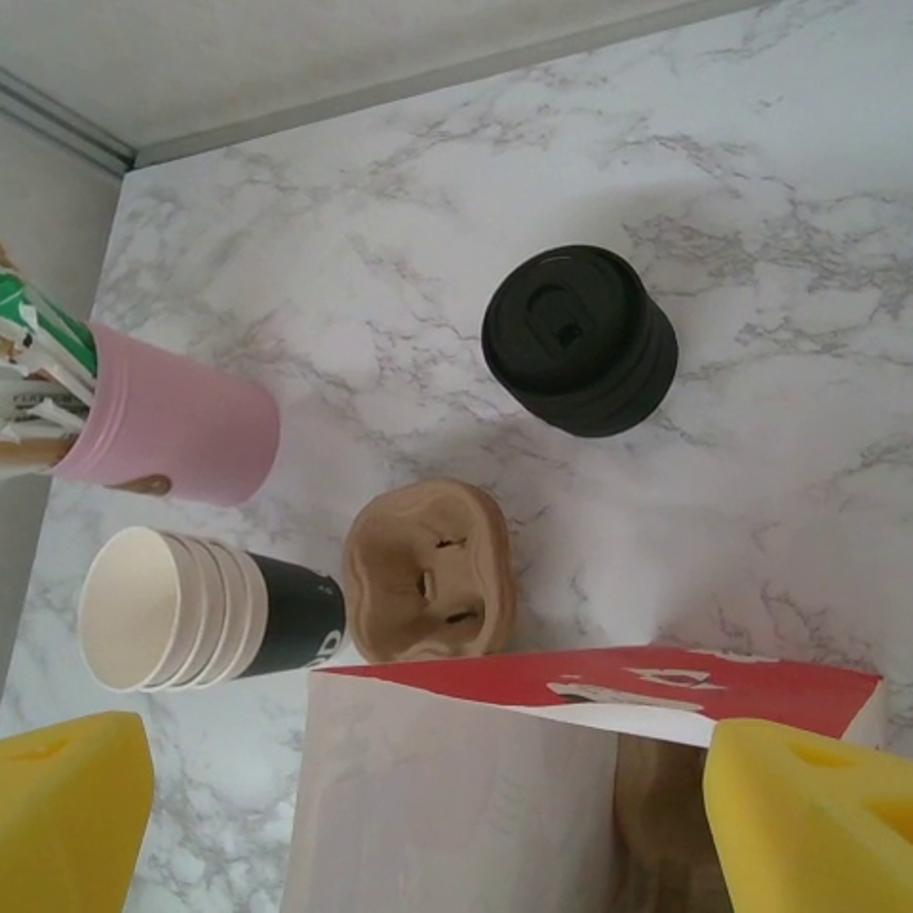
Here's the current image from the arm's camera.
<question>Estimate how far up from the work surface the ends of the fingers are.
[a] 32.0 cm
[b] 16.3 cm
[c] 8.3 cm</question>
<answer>[a] 32.0 cm</answer>
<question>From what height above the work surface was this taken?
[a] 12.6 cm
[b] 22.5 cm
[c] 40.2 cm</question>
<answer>[c] 40.2 cm</answer>
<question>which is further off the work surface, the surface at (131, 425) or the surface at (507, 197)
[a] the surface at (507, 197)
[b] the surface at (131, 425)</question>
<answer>[b] the surface at (131, 425)</answer>
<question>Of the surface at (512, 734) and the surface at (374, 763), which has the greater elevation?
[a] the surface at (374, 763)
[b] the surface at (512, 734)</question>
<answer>[a] the surface at (374, 763)</answer>
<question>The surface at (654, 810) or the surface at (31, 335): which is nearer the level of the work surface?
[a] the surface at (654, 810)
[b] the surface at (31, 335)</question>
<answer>[a] the surface at (654, 810)</answer>
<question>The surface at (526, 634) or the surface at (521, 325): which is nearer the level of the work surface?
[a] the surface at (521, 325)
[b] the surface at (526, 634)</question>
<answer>[b] the surface at (526, 634)</answer>
